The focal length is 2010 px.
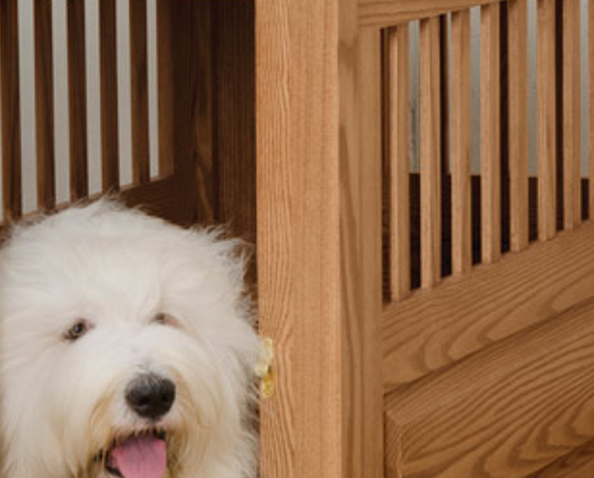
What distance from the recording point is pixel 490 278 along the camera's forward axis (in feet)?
9.40

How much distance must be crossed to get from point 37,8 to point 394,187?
1.07m

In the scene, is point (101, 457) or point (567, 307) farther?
point (567, 307)

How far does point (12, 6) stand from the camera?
10.5 ft

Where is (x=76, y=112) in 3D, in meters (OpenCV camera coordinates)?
(-0.40, -0.23, 3.60)

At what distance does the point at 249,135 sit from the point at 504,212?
495 millimetres

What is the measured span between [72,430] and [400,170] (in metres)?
0.58

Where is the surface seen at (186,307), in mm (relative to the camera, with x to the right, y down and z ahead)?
(-138, 85, 2503)

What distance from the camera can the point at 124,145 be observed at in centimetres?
439

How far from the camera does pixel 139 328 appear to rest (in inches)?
96.5

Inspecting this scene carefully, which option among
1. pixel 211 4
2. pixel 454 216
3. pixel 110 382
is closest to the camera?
pixel 110 382

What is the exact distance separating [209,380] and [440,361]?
431 millimetres

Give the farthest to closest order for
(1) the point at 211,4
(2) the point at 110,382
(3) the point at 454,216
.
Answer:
(1) the point at 211,4 > (3) the point at 454,216 > (2) the point at 110,382

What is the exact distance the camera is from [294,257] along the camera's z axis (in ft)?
8.04

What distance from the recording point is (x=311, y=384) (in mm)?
2468

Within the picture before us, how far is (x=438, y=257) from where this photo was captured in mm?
2774

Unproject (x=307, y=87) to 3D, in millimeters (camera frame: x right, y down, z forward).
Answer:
(12, -181, 2412)

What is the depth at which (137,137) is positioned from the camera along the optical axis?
3.62 meters

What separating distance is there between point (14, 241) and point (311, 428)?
48 cm

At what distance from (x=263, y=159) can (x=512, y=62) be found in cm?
62

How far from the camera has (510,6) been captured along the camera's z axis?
2912 mm

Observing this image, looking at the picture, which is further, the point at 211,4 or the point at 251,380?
the point at 211,4

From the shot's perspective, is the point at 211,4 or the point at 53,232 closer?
the point at 53,232
